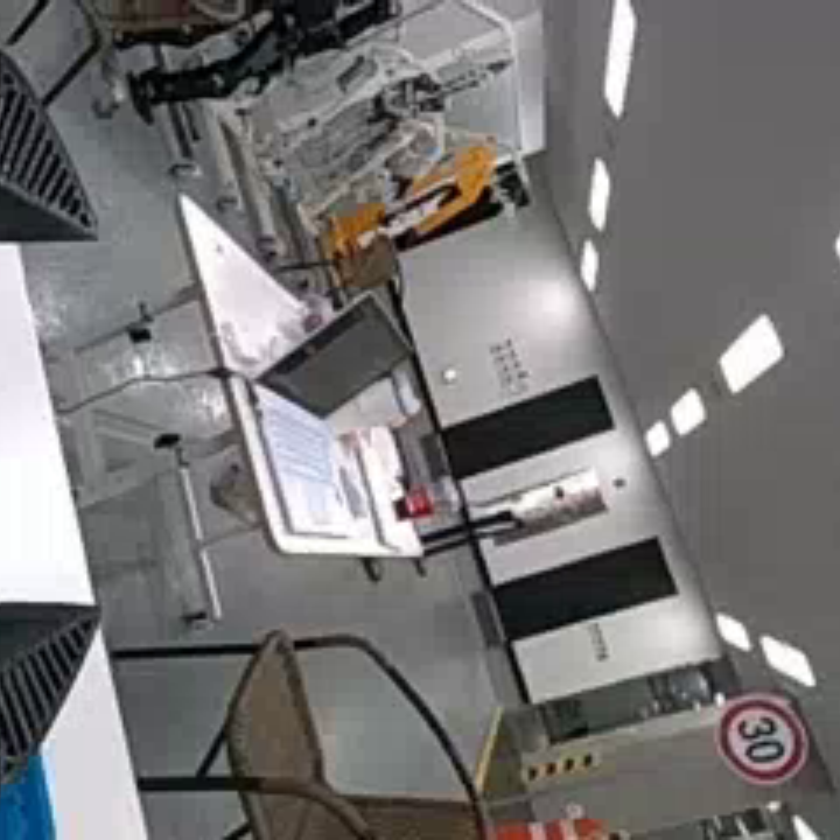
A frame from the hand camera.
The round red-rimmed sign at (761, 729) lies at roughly 163 in from the camera.
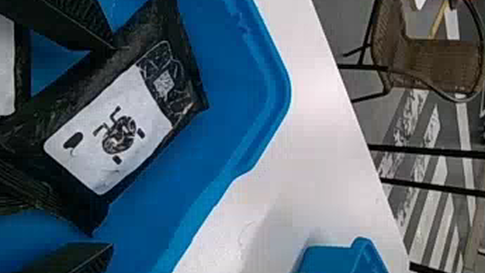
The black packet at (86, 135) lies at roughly 6 in from the camera.
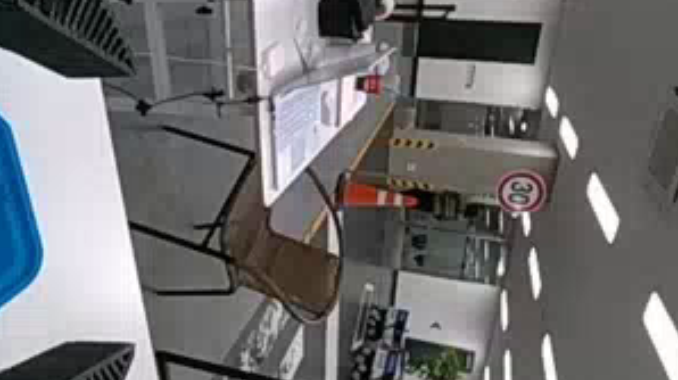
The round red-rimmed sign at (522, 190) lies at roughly 186 in from the camera.
